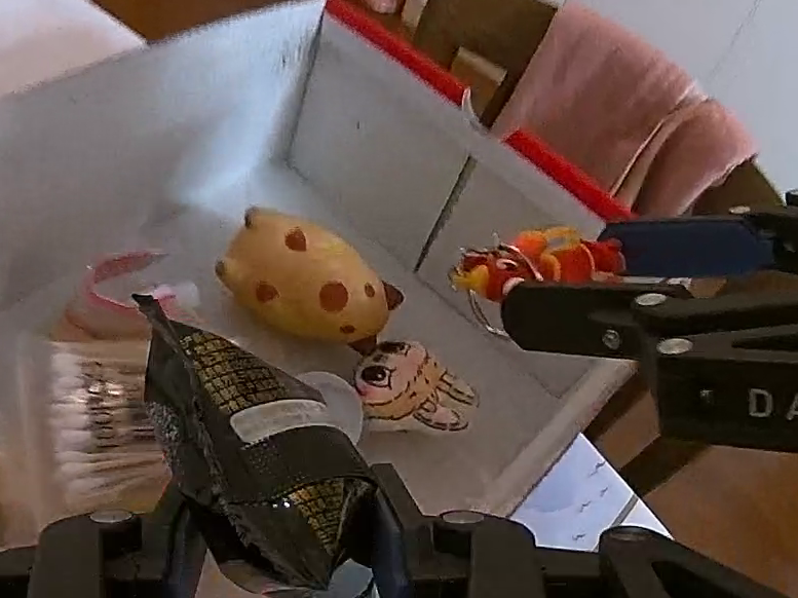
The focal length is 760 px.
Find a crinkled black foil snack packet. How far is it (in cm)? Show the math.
Pixel: (256, 448)
Endpoints: (152, 343), (343, 537)
Span in the image = sqrt((343 - 152)^2 + (537 - 343)^2) = 272 px
Actual span ≈ 4.4 cm
Distance from the camera = focal length * actual span / span in the image = 760 * 4.4 / 272 = 12.3 cm
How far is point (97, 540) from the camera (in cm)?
9.1
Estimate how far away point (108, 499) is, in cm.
24.0
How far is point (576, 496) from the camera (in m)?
0.325
